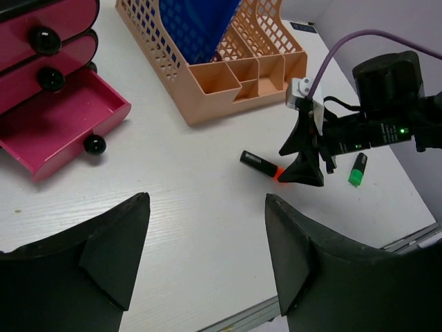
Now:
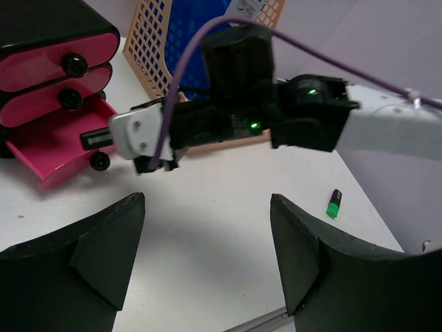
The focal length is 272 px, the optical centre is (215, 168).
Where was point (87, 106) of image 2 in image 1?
[78, 80]
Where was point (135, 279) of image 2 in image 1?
[140, 268]
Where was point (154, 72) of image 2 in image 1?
[151, 31]
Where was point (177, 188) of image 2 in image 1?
[183, 166]
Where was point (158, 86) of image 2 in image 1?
[156, 48]
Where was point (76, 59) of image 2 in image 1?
[44, 33]
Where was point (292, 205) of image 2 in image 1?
on the gripper
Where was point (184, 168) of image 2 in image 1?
[188, 141]
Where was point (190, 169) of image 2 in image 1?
[195, 142]
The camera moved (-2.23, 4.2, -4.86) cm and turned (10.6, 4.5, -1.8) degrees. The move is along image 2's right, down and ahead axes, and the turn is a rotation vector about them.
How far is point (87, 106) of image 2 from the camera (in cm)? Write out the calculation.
In image 1: (78, 80)
Lens distortion: small
With the camera's turn undone = (78, 80) rotated by (-10.6, -4.5, 1.8) degrees = (59, 126)
Disparity in x = 59 − 87 = -28 px
Pixels from centre = 59 − 215 = -156 px
Depth = (focal length × move right − pixels from centre × move ahead) ÷ disparity = (272 × (-2.23) − (-156) × (-4.86)) ÷ (-28) = (-606.56 − 758.16) ÷ (-28) = -1364.72 ÷ (-28) = 48.7 cm
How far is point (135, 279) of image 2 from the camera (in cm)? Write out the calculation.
In image 1: (140, 268)
Lens distortion: small
With the camera's turn undone = (140, 268) rotated by (-10.6, -4.5, 1.8) degrees = (104, 331)
Disparity in y = 331 − 279 = 52 px
Pixels from centre = 331 − 168 = 163 px
Depth = (focal length × move down − pixels from centre × move ahead) ÷ disparity = (272 × 4.2 − 163 × (-4.86)) ÷ 52 = (1142.4 − (-792.18)) ÷ 52 = 1934.58 ÷ 52 = 37.2 cm
